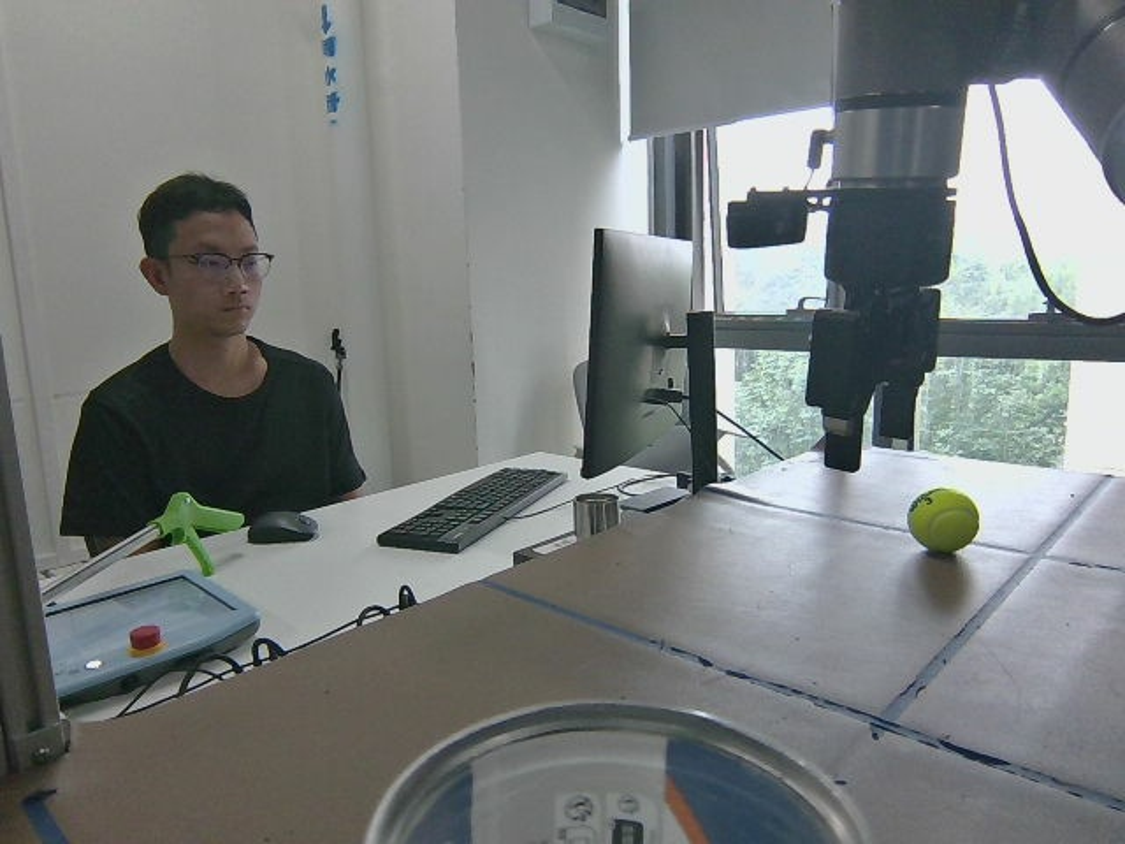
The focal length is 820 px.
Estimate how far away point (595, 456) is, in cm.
106.0
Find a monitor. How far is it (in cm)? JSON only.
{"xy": [642, 271], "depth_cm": 115.7}
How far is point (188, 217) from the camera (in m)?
1.339
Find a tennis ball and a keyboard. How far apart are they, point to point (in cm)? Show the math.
Tennis ball: pixel (943, 517), depth ≈ 81.8 cm
Keyboard: pixel (482, 505), depth ≈ 137.2 cm
Difference in the image plane ≈ 51.7 cm
Depth difference = 137.2 − 81.8 = 55.4 cm
Distance = √(difference in the image plane² + depth difference²) = √(51.7² + 55.4²) = 75.8 cm
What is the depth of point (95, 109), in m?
2.256
